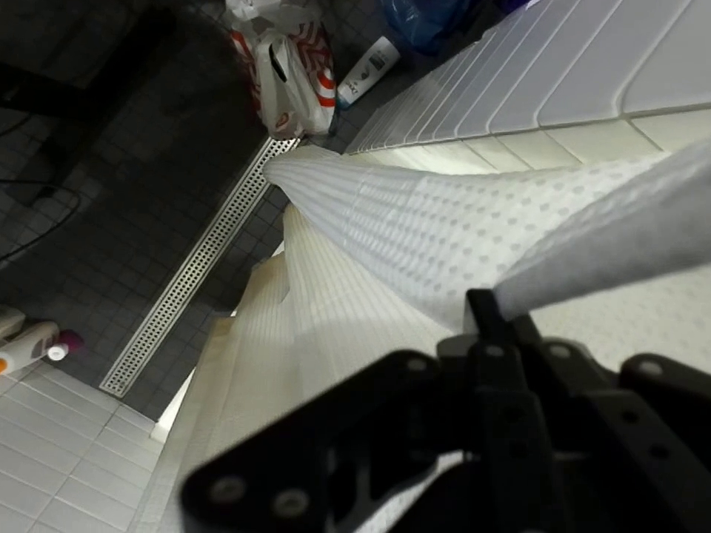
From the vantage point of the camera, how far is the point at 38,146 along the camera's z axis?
141.4 centimetres

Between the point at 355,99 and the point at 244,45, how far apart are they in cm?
31.9

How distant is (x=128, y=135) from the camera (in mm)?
1417

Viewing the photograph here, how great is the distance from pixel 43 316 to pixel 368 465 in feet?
5.39

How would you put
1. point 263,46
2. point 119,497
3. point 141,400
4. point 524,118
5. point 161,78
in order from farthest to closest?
point 141,400 → point 161,78 → point 119,497 → point 263,46 → point 524,118

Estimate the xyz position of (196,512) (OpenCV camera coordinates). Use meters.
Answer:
(-0.022, 0.035, 0.079)

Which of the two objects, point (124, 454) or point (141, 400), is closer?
point (124, 454)

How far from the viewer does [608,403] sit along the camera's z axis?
0.10 metres

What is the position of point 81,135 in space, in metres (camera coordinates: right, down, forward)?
(-0.678, -0.325, 1.411)

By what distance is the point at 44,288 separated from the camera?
1.50 metres

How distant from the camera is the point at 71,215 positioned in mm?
1455

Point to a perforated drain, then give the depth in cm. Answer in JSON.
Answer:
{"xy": [198, 266], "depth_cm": 150.3}

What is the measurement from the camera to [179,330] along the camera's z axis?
153.8 centimetres

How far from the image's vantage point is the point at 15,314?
1481mm

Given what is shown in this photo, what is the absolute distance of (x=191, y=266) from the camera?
1.50 m

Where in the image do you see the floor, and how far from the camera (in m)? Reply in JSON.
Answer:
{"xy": [168, 170], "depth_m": 1.442}

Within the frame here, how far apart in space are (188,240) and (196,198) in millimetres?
117

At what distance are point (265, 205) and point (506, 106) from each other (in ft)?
3.90

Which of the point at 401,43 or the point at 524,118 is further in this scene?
the point at 401,43
